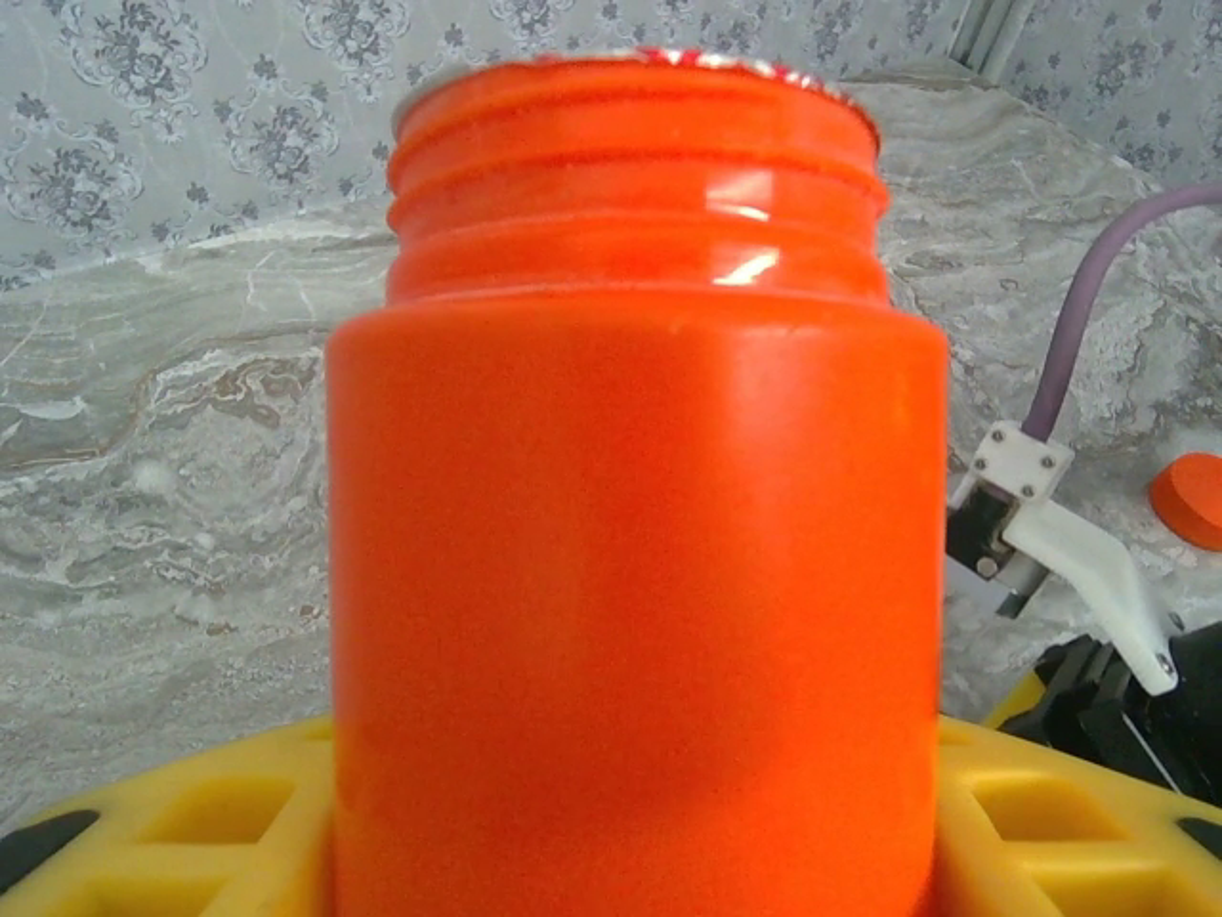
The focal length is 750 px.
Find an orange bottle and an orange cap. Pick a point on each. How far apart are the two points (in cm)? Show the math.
Orange bottle: at (638, 409), depth ≈ 4.8 cm
Orange cap: at (1186, 495), depth ≈ 37.2 cm
Gap across the image ≈ 28.4 cm
Depth gap = 37.2 - 4.8 = 32.4 cm
Total distance = √(gap across the image² + depth gap²) = √(28.4² + 32.4²) = 43.1 cm
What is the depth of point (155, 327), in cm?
40.2
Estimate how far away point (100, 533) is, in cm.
32.4
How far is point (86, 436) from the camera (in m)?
0.35
